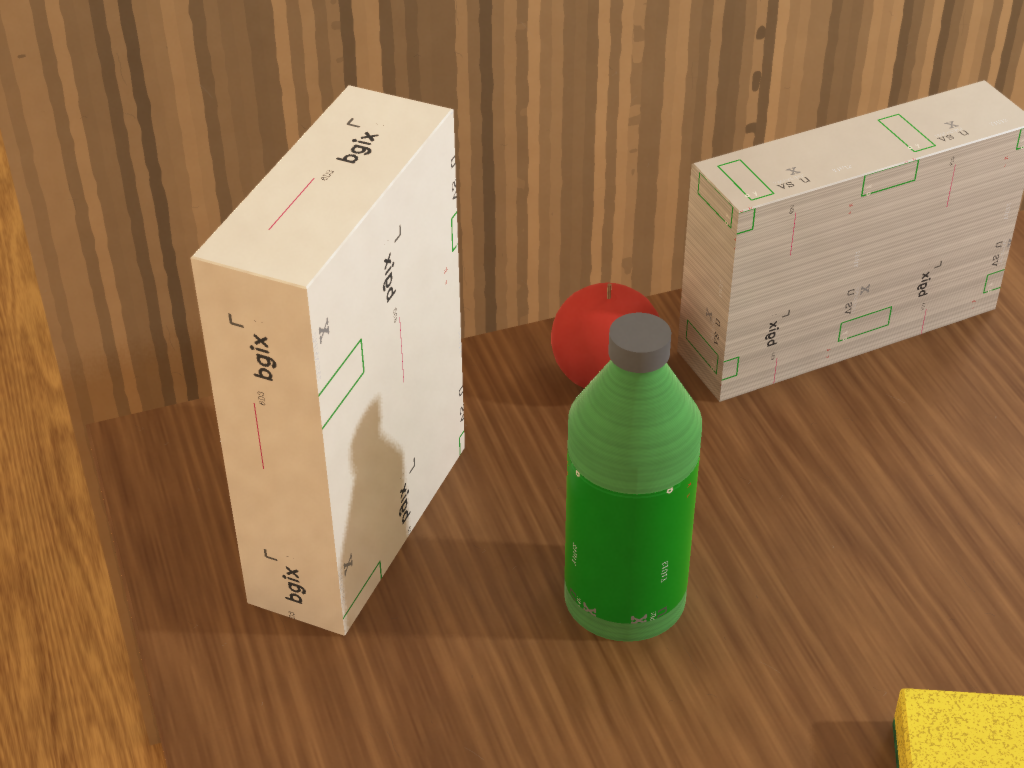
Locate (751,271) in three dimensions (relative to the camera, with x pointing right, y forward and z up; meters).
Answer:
(0.141, 1.010, 0.066)

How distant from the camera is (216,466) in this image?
103.3cm

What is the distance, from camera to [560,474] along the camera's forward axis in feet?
3.368

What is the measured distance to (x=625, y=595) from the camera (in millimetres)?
906

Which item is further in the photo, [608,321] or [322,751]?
[608,321]

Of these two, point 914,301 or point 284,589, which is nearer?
point 284,589

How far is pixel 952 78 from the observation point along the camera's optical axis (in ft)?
4.978

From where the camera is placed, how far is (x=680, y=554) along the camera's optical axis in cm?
90.2

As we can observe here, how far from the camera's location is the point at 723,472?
3.369 ft

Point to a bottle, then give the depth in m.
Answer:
(631, 488), 0.852 m

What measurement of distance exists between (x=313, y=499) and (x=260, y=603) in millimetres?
108

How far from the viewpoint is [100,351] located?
1.396 metres

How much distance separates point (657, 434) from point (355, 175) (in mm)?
195

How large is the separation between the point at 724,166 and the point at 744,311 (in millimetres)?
88

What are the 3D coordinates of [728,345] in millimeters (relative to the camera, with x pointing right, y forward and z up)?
(132, 1042, 23)

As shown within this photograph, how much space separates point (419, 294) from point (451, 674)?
8.01 inches

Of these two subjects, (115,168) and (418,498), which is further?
(115,168)

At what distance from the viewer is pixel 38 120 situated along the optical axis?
1245 millimetres
